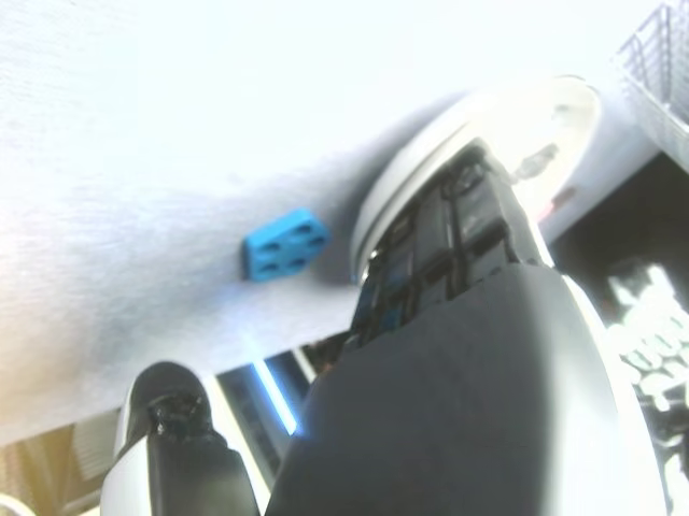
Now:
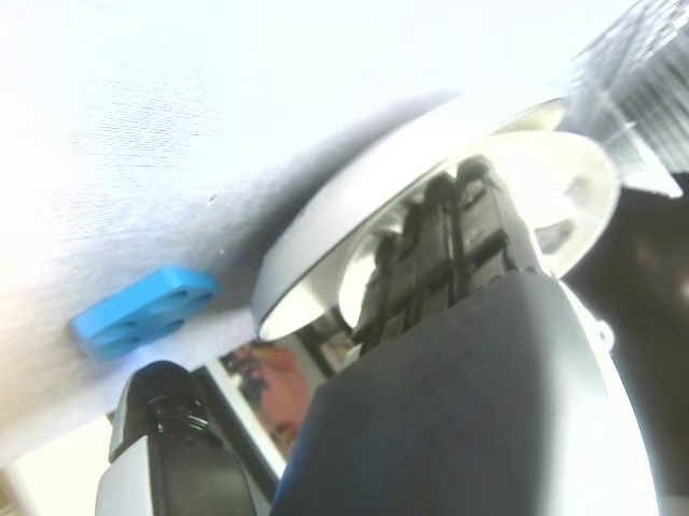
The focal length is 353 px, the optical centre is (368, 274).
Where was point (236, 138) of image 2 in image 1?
[349, 108]
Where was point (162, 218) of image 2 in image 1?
[305, 163]
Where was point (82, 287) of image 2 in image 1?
[257, 209]
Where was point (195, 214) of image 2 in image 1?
[322, 164]
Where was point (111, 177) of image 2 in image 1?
[287, 126]
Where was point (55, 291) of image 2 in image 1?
[245, 207]
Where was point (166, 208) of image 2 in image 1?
[308, 155]
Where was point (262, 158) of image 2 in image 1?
[363, 126]
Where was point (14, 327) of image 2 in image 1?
[220, 230]
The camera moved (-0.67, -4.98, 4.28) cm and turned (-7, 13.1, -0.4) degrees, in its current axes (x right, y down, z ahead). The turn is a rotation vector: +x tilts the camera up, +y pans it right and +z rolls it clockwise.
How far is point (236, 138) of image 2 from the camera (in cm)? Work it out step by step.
Same point in image 1: (349, 108)
Lens distortion: small
Without the rotation = (349, 108) rotated by (7, -13.1, 0.4) degrees = (263, 43)
Parallax in y = 43 − 138 = -95 px
Pixels from centre = 43 − 274 = -231 px
Depth = (focal length × move down − pixels from centre × move ahead) / parallax = (353 × (-4.98) − (-231) × 4.28) / (-95) = (-1757.94 − (-988.68)) / (-95) = -769.26 / (-95) = 8.1 cm
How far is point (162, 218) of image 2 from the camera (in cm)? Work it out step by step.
Same point in image 1: (305, 163)
Lens distortion: small
Without the rotation = (305, 163) rotated by (7, -13.1, 0.4) degrees = (212, 102)
Parallax in y = 102 − 218 = -116 px
Pixels from centre = 102 − 274 = -172 px
Depth = (focal length × move down − pixels from centre × move ahead) / parallax = (353 × (-4.98) − (-172) × 4.28) / (-116) = (-1757.94 − (-736.16)) / (-116) = -1021.78 / (-116) = 8.8 cm
